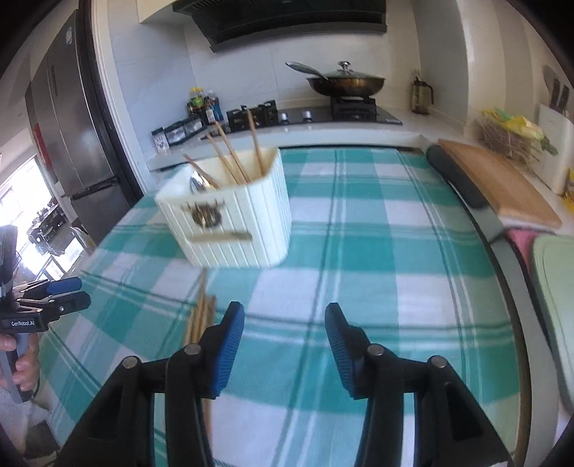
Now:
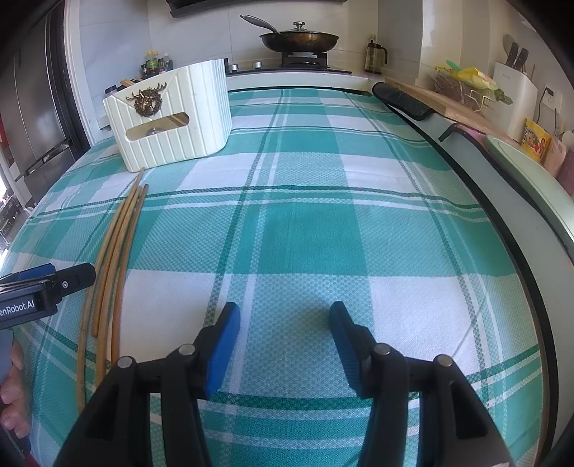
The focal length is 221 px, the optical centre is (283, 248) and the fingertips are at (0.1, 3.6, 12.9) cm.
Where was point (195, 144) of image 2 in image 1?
[259, 257]
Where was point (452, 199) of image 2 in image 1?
[486, 320]
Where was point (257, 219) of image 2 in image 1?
[320, 362]
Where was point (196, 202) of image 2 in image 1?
[266, 334]
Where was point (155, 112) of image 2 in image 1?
[215, 225]
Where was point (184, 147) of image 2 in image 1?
[248, 258]
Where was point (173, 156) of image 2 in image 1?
[237, 263]
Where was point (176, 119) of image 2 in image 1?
[238, 235]
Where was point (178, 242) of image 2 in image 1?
[255, 374]
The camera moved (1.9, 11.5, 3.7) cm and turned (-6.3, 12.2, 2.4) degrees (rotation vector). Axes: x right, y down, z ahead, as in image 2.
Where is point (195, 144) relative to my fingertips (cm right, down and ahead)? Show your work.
Match in image 1: (259, 257)
Lens distortion: too large to triangulate
Depth by eye ≈ 24.2 cm
Right of the camera ≈ -11.2 cm
Down from the camera ≈ -13.2 cm
From the fingertips = (right, down, depth) - fingertips = (-11.2, -13.2, 24.2) - (0.1, 3.6, 12.9) = (-11.3, -16.8, 11.3) cm
Between the fingers? no
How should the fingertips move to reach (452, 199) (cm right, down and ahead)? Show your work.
Match in image 1: (486, 320)
Lens distortion: too large to triangulate
Depth by eye ≈ 19.1 cm
Right of the camera ≈ 19.1 cm
Down from the camera ≈ -5.5 cm
From the fingertips = (right, down, depth) - fingertips = (19.1, -5.5, 19.1) - (0.1, 3.6, 12.9) = (19.0, -9.1, 6.2) cm
Between the fingers? no
